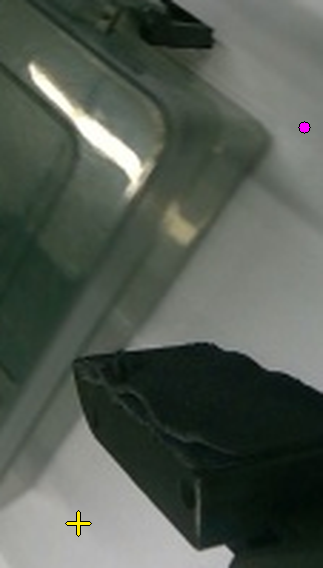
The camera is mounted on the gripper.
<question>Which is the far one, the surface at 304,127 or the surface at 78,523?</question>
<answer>The surface at 78,523.</answer>
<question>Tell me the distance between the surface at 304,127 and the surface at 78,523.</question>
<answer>Approx. 12.3 centimetres.</answer>
